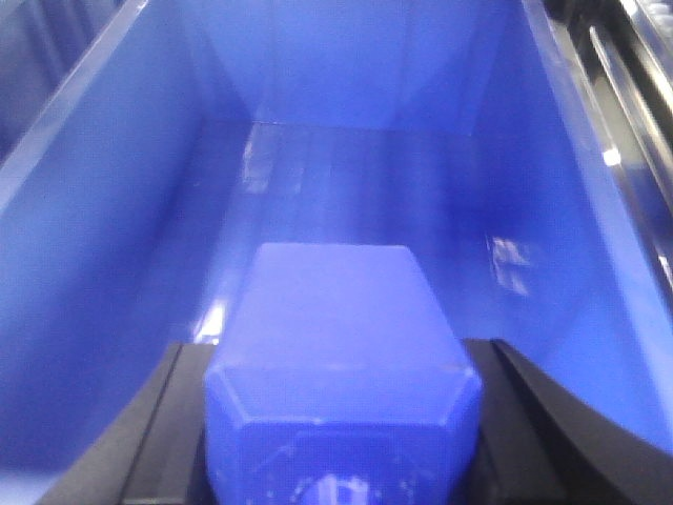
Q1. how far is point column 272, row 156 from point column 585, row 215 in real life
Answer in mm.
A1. 335

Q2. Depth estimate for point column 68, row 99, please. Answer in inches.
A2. 13.4

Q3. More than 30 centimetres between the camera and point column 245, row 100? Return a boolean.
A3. true

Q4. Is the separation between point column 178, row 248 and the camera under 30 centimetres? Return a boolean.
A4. false

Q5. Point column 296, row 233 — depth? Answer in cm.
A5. 48.8

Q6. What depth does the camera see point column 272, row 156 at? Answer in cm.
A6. 55.7

